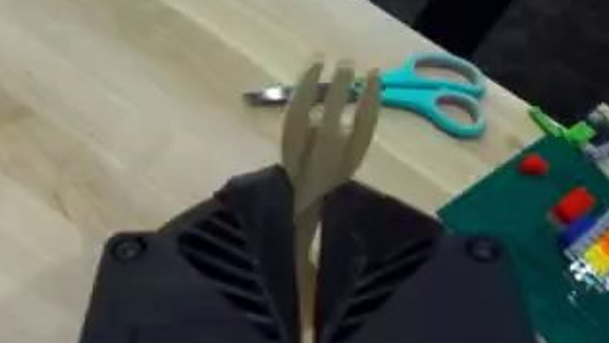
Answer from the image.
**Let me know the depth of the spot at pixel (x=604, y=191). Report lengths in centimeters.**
55.7 centimeters, roughly.

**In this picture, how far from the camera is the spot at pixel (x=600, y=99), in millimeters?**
The spot at pixel (x=600, y=99) sits about 2009 millimeters away.

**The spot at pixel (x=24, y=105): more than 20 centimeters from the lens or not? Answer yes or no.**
Yes.

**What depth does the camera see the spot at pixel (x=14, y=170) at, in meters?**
I'd say 0.418 meters.

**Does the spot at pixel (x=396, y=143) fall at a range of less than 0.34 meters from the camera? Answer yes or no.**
No.

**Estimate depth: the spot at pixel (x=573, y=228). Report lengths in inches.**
Its depth is about 19.7 inches.

